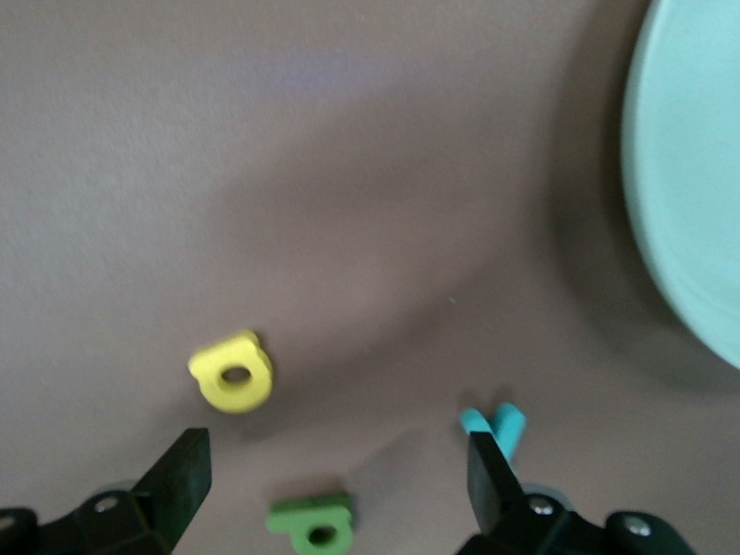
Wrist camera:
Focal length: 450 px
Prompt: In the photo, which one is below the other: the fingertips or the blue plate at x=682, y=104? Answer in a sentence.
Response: The fingertips appear below the blue plate at x=682, y=104 in the photo.

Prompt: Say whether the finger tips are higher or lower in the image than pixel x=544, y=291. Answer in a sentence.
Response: In the image, the finger tips appear lower than pixel x=544, y=291.

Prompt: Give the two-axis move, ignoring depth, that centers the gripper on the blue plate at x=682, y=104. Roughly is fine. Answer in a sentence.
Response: Move 12cm to the right and 12cm up to align with the blue plate.

